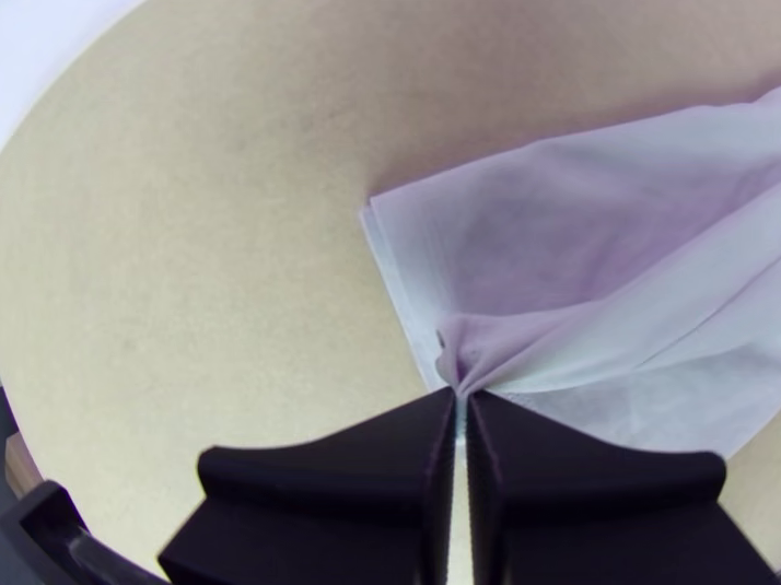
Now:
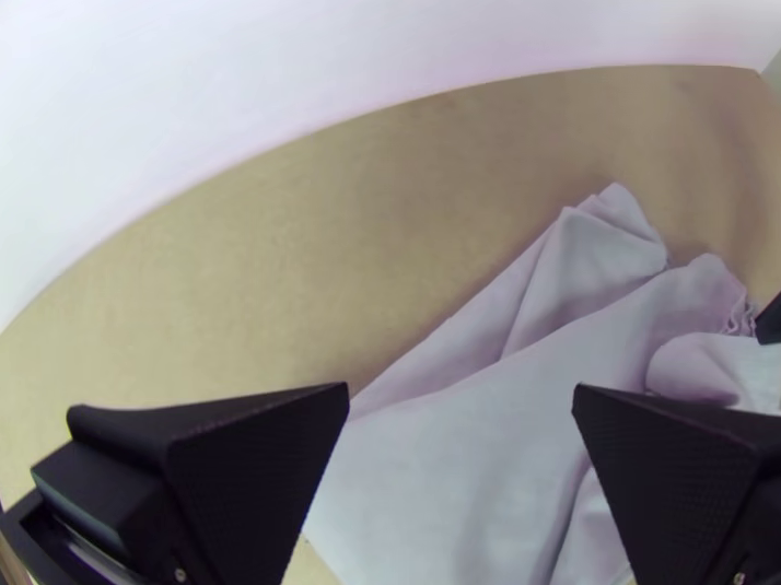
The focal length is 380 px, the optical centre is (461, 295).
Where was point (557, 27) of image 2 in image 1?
out of view
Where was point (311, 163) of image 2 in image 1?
out of view
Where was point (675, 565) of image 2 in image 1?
on the gripper
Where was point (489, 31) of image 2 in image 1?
out of view
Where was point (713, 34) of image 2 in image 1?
out of view
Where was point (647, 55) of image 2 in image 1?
out of view
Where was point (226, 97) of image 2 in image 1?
out of view
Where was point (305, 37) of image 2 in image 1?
out of view
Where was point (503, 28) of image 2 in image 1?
out of view
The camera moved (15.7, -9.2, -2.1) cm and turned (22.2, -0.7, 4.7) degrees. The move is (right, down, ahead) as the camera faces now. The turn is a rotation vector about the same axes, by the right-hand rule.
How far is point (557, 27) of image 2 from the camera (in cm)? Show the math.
Same point in image 1: out of view, so can't triangulate
Depth by eye ≈ 26.4 cm
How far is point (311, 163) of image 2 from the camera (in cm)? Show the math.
Same point in image 1: out of view, so can't triangulate
Depth by eye ≈ 24.1 cm
